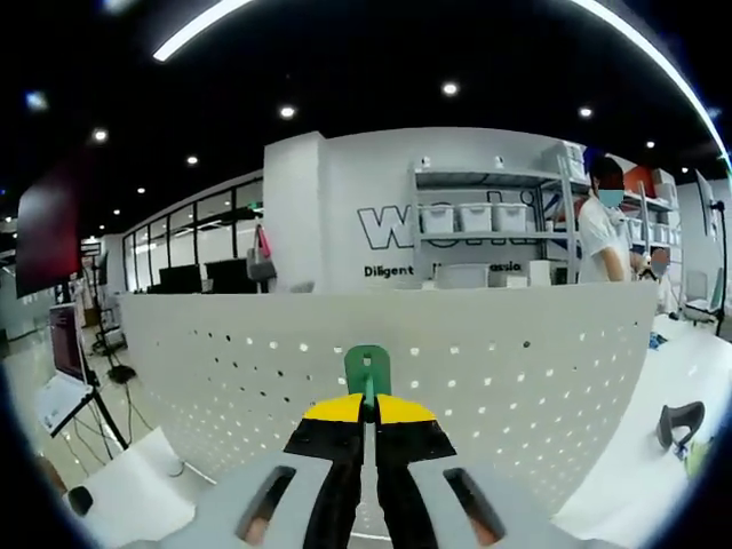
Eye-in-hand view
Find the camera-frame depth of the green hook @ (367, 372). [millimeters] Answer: 133 millimeters.
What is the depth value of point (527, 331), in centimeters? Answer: 13.3 centimeters.
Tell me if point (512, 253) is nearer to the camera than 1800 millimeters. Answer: No.
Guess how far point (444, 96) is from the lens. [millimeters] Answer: 1989 millimeters.
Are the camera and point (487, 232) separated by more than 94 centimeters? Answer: Yes.
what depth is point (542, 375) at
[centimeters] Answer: 13.4 centimeters.
